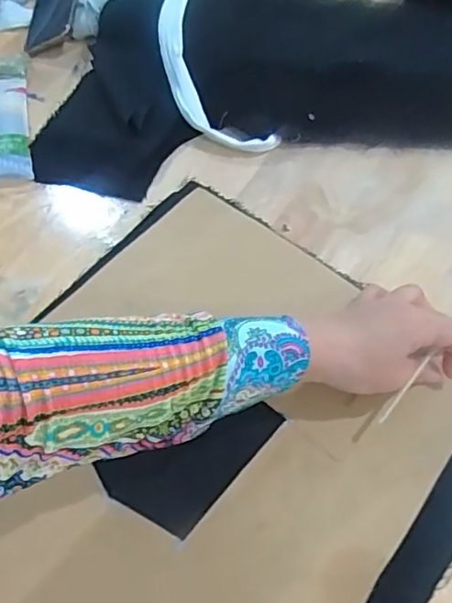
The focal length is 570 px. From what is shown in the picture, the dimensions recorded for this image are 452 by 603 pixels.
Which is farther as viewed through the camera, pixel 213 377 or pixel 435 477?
pixel 435 477

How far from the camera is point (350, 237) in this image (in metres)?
0.530

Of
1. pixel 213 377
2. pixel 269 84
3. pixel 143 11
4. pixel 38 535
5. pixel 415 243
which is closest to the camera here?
pixel 213 377

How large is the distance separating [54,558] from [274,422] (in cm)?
17.6

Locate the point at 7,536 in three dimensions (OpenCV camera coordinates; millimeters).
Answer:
(-147, 158, 385)

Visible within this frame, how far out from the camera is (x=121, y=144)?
57.0 centimetres

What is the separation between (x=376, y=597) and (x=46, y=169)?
1.557 ft

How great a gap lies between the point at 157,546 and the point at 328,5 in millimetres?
558

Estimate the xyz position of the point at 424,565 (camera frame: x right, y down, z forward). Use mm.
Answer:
(126, 168, 382)

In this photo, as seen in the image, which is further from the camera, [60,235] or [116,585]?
[60,235]

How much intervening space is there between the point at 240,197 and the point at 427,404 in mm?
252

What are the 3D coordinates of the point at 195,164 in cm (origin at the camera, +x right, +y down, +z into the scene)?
(-3.1, -14.0, 57.9)

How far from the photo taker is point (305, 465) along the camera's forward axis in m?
0.409

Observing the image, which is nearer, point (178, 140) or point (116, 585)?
point (116, 585)

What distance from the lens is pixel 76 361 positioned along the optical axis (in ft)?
1.024

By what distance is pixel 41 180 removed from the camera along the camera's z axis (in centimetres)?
58.7

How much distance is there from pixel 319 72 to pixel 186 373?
15.15 inches

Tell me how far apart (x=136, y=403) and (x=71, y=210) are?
0.297 meters

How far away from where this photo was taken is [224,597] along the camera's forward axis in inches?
14.57

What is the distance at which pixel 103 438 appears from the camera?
1.084ft

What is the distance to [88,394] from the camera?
0.315m

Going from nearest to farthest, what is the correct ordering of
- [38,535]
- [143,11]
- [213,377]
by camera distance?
[213,377], [38,535], [143,11]

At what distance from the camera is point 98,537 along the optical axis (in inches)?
15.31
